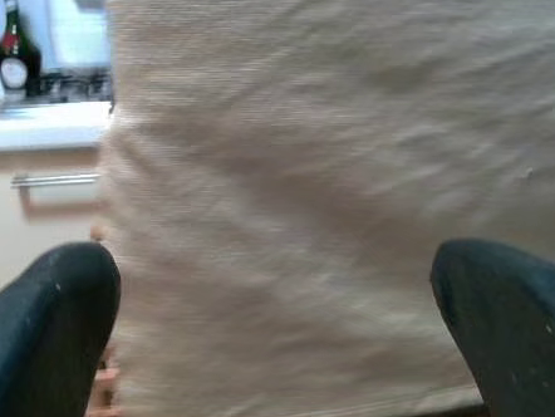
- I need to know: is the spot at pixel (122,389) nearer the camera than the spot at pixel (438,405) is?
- yes
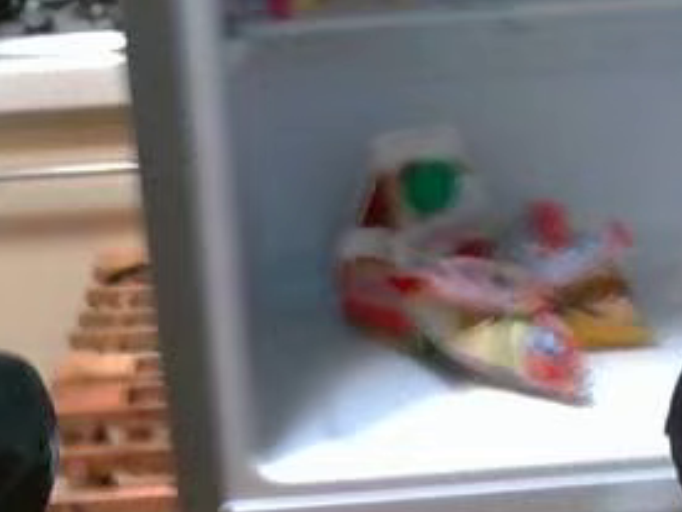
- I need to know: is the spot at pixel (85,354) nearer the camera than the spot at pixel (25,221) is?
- yes
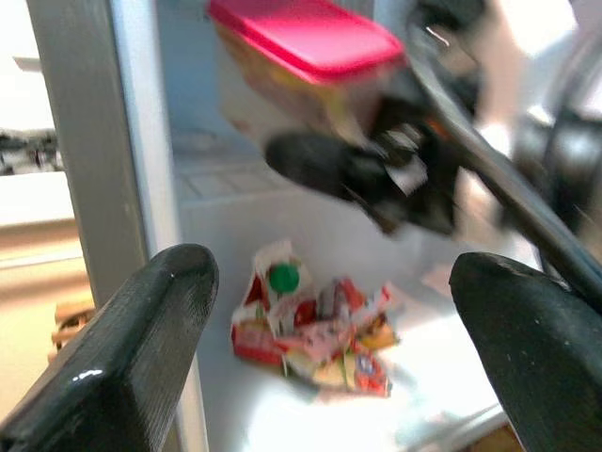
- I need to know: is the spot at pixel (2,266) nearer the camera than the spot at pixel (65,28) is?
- no
